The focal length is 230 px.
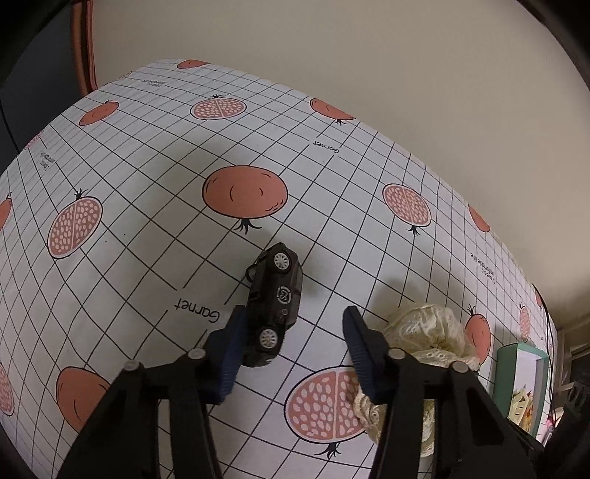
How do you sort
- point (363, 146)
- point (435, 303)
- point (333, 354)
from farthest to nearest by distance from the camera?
point (363, 146) → point (435, 303) → point (333, 354)

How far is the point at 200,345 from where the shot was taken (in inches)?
4.87

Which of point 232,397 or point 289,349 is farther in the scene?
point 289,349

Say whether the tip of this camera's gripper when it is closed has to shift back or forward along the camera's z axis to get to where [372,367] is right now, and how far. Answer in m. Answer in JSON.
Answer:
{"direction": "back", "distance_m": 0.061}

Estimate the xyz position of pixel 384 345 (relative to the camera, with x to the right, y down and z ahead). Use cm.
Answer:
(3.6, 3.7, 8.0)

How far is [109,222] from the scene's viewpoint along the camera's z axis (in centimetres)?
13.8

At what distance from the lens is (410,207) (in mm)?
230

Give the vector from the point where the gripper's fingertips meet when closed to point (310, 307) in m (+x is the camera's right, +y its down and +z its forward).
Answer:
(0.012, 0.003, 0.022)

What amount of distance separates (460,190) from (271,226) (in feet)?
1.066

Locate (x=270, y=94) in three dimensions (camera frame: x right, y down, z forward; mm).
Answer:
(-33, -231, 270)

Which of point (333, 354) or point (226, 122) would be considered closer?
point (333, 354)

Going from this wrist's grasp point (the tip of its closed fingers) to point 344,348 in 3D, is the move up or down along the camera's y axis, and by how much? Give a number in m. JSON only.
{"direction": "down", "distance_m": 0.032}

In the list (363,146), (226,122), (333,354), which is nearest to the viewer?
(333,354)

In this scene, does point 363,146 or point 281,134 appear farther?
point 363,146

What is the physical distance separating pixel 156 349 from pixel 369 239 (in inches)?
7.36

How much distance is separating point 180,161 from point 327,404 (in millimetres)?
233

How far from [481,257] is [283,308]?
29.7 cm

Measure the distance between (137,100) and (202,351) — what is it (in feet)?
1.154

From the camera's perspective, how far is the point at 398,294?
0.176 metres

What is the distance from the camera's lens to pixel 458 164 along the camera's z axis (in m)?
0.279

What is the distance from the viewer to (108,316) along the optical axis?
112mm

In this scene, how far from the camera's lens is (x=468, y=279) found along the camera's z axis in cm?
21.1

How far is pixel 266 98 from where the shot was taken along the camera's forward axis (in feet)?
0.863

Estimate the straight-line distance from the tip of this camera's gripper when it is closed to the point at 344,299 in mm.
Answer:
49

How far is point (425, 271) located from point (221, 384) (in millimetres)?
203

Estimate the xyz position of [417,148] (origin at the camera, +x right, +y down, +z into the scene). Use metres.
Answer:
(0.193, -0.163, 0.288)

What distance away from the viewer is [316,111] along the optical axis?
0.885ft
